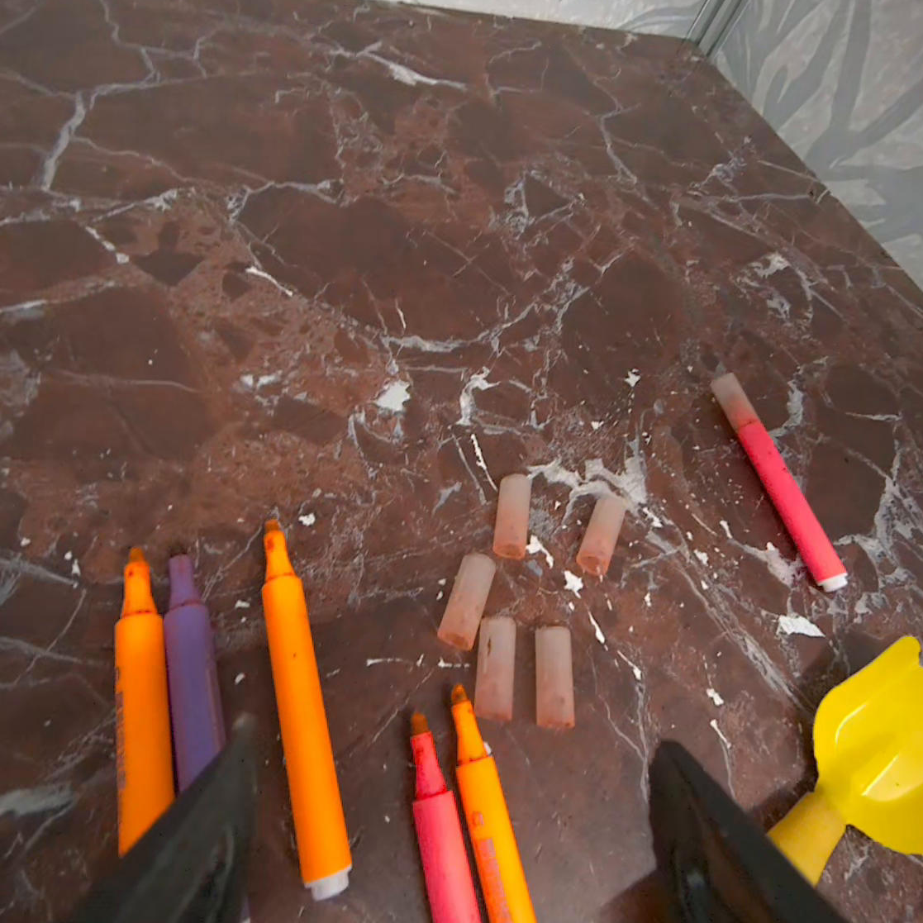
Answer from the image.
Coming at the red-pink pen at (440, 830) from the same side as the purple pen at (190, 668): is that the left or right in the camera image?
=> left
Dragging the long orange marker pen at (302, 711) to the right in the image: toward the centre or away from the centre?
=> toward the centre
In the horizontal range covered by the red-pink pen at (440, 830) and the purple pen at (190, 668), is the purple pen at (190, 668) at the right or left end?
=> left
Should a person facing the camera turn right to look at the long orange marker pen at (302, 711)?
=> yes
